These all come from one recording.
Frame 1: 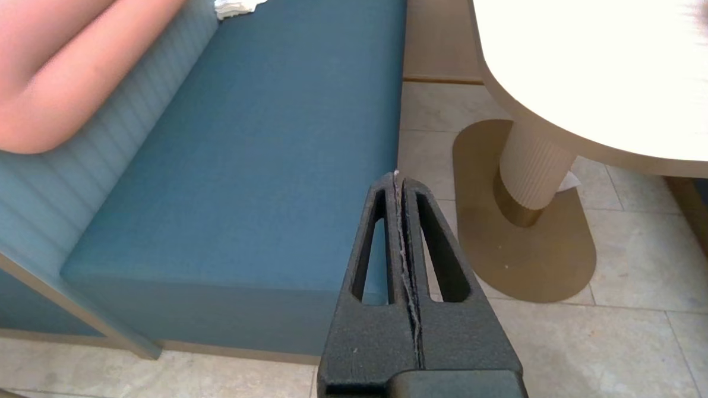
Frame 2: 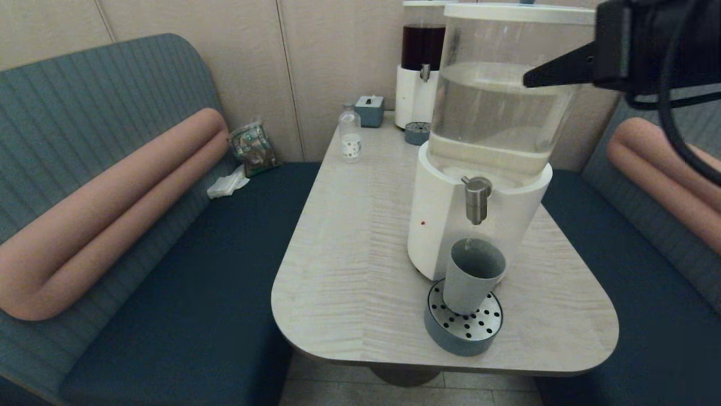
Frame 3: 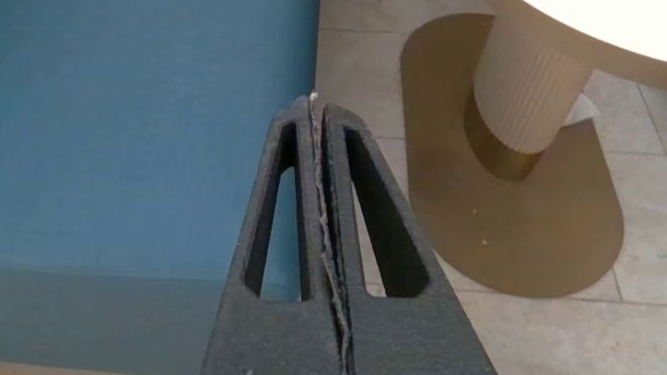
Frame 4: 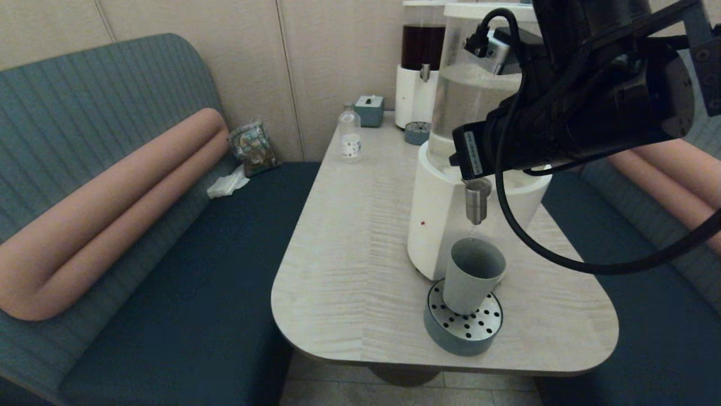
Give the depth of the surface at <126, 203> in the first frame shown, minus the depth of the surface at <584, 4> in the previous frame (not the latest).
27.0 centimetres
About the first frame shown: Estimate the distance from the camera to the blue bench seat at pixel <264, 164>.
approx. 68.2 centimetres
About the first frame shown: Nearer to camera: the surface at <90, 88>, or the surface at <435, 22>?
the surface at <90, 88>
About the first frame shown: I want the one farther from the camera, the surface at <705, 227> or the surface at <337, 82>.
the surface at <705, 227>
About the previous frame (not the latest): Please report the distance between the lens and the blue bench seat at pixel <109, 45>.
approx. 67.9 centimetres
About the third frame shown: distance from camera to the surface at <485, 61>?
approx. 110.0 centimetres
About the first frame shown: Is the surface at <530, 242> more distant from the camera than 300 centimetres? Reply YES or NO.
NO
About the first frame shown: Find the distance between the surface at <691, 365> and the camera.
approx. 90.1 centimetres
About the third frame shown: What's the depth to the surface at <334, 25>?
approx. 141.4 centimetres
